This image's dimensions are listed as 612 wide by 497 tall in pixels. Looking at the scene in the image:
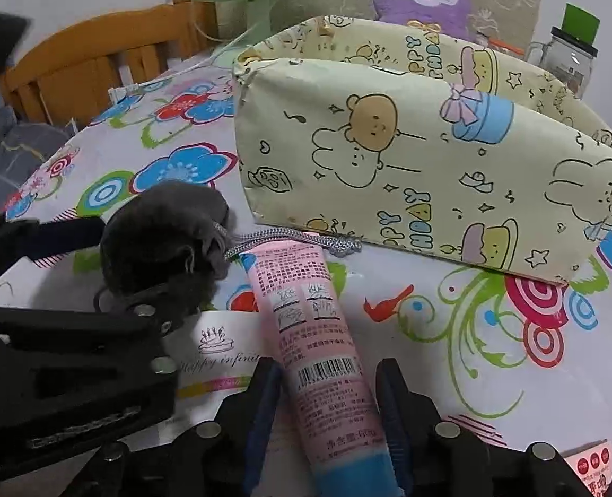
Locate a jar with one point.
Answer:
(569, 55)

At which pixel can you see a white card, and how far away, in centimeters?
(228,356), 12.6 centimeters

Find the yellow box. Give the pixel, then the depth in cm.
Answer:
(425, 146), 11.7 cm

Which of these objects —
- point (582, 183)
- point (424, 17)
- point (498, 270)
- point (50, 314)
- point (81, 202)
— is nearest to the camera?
point (50, 314)

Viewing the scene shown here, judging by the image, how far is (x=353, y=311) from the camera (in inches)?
6.08

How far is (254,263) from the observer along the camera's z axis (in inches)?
6.21

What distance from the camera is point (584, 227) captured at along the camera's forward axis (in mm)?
119

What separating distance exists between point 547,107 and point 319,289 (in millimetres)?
221

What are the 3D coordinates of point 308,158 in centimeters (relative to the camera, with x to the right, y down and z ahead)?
(0.1, -3.9, 13.7)

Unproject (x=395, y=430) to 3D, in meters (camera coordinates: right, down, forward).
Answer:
(0.025, 0.050, 0.078)

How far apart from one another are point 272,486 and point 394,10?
1.642 ft

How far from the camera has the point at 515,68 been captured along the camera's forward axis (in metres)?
0.191

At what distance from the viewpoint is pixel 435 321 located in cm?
15.0

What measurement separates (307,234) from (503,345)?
0.395 ft

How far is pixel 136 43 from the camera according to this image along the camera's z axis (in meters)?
0.542

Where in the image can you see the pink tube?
(312, 346)

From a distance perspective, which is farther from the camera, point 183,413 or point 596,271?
point 596,271

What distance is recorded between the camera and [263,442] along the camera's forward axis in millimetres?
79

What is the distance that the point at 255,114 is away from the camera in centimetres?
12.7

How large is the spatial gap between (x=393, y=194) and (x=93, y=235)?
0.164m

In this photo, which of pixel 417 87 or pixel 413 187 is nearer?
pixel 417 87
